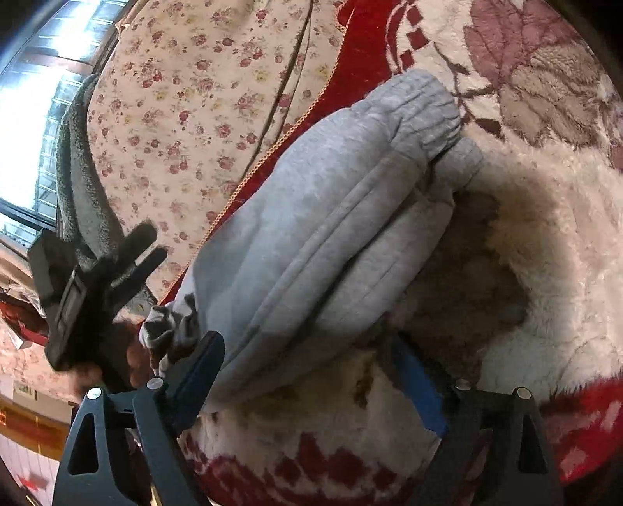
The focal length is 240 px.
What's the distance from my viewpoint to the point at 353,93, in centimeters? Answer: 26.2cm
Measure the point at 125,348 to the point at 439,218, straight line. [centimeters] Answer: 26.2cm
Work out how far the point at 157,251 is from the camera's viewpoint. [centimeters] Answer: 24.2cm
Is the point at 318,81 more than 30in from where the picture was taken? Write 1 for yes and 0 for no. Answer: 0
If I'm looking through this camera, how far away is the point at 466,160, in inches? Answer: 4.1in
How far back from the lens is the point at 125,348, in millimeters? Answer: 164mm
